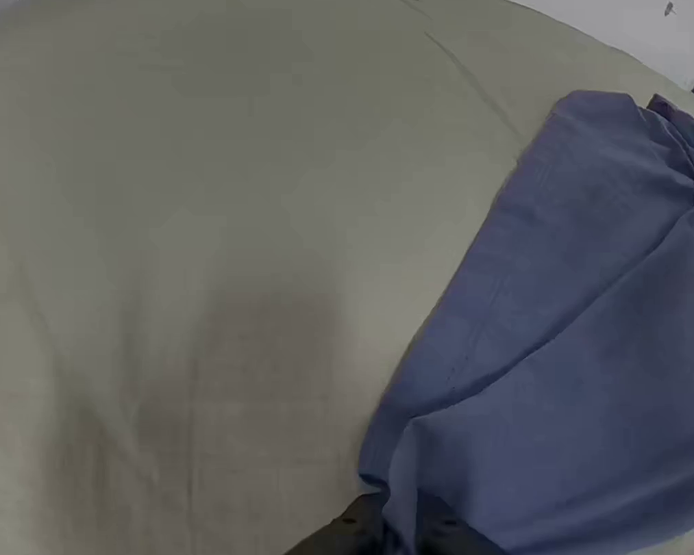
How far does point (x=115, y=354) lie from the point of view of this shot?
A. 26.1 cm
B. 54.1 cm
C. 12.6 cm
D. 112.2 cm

C

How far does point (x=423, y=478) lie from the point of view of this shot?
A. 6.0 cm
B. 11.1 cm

B

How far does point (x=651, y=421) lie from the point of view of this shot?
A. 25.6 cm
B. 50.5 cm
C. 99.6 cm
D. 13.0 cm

D

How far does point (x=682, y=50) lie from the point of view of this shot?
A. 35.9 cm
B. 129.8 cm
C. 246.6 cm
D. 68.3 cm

D

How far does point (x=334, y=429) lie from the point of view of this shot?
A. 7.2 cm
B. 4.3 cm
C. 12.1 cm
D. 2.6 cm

C

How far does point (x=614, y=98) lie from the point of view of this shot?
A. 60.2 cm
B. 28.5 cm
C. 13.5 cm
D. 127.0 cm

B

